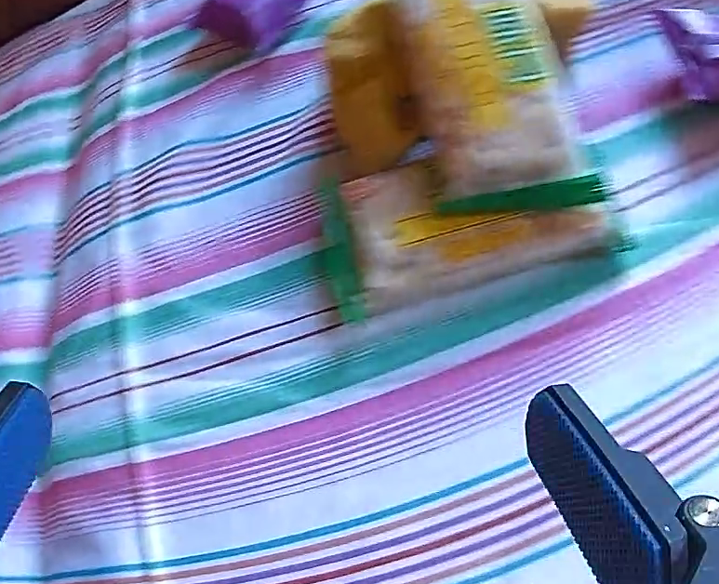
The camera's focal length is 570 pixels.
Which of these is closer to the viewer: the spot at 300,39 or the spot at 138,560?
spot at 138,560
Which one is closer up, the spot at 619,551 or the spot at 620,207?
spot at 619,551
What's the camera's distance to the spot at 109,376, in inches? Just the number.
8.4
